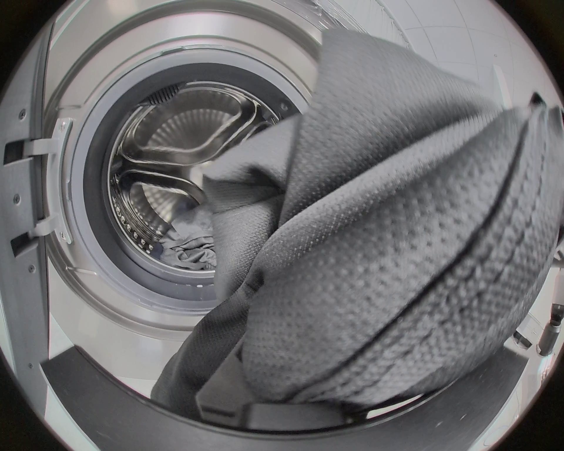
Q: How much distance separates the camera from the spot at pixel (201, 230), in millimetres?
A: 278 millimetres
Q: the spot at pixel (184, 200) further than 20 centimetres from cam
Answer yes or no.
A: yes
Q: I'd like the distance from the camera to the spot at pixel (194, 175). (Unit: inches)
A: 14.3 inches
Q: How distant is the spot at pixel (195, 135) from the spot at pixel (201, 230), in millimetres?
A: 252 millimetres
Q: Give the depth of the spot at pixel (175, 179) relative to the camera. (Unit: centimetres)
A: 34.5 centimetres
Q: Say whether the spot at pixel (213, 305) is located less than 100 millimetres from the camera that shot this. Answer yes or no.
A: no
